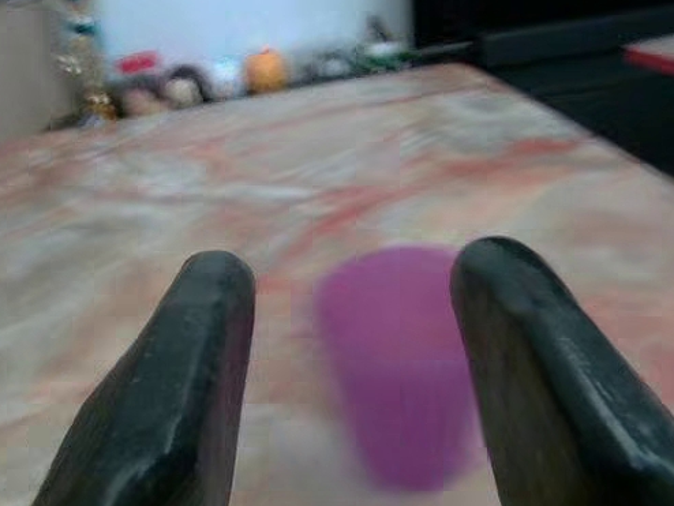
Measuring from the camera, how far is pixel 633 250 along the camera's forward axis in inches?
14.07

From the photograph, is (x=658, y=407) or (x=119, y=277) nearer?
(x=658, y=407)

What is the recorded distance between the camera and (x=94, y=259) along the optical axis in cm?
43.5

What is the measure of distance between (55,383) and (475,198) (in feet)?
1.075

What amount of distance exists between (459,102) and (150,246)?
1.355ft

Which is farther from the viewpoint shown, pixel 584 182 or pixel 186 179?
pixel 186 179

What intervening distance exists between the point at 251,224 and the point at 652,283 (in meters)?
0.289

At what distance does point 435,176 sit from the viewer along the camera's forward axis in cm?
49.1

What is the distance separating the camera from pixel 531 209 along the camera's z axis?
0.420 m

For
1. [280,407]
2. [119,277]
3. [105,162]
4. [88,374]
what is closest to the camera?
[280,407]

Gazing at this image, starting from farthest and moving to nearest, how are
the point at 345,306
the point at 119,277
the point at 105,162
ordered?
1. the point at 105,162
2. the point at 119,277
3. the point at 345,306

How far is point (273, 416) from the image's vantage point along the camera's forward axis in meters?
0.270

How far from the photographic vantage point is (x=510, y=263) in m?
0.095

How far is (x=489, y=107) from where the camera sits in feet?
2.104

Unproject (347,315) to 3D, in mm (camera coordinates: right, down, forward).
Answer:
(3, 23, 204)

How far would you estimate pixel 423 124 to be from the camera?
613 mm

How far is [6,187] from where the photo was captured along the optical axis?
61.6 cm

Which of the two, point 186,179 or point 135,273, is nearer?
point 135,273

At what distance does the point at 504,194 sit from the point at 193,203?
274 mm

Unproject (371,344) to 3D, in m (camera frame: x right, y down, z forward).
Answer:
(0.012, 0.032, 0.192)

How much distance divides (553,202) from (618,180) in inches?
2.53

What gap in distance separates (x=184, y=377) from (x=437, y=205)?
39.7 cm

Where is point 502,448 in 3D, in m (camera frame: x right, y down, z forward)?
(0.025, 0.029, 0.083)
